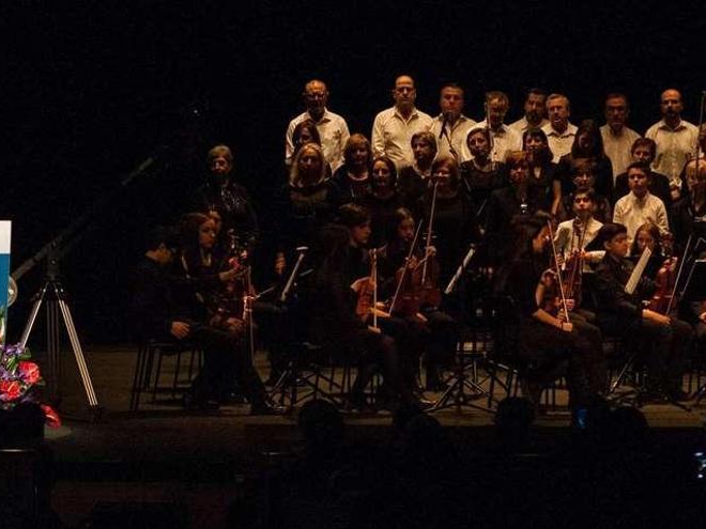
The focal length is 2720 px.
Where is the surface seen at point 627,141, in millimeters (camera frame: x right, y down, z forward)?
(2135, -957, 21225)

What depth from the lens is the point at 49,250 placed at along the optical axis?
15776 mm

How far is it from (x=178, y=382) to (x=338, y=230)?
2.90 meters

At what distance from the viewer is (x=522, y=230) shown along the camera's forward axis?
1680cm

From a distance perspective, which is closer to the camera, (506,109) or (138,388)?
(138,388)

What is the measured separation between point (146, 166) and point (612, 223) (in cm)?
455

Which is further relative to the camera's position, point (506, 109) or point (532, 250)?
point (506, 109)

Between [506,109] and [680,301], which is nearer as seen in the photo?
[680,301]

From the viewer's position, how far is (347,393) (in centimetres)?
1745

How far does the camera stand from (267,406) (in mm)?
16574

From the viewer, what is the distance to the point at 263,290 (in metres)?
20.6

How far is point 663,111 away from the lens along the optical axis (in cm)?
2104

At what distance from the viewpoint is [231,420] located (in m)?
16.0

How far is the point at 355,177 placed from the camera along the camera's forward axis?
1904 cm

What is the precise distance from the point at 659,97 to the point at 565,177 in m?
4.47

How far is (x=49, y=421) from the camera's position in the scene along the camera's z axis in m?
14.5

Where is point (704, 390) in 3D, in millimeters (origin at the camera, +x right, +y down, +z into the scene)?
(2293, 824, 17807)

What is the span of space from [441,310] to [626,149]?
357 centimetres

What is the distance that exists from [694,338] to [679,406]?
987 mm

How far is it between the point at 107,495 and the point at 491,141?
8106 mm

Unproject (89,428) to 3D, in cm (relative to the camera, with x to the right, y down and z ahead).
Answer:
(-148, 92, 1521)
